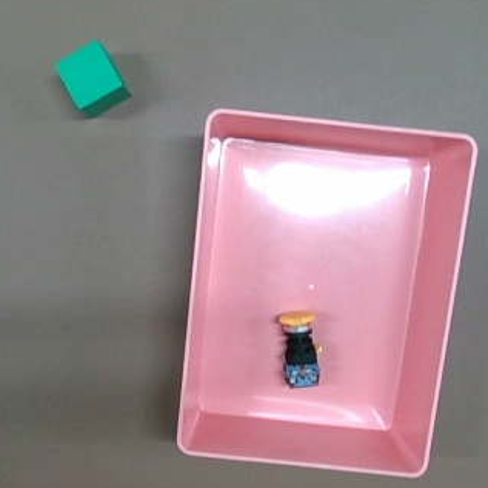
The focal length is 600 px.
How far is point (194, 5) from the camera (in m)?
0.598
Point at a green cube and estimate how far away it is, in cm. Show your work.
Pixel: (94, 82)
Edges: (69, 93), (114, 67)
Apparent size = √((114 - 69)² + (93 - 67)²) = 52 px
True size ≈ 5.0 cm
Distance = focal length × true size / apparent size = 600 × 5.0 / 52 = 57.7 cm
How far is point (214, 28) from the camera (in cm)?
60.2
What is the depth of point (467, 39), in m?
0.598
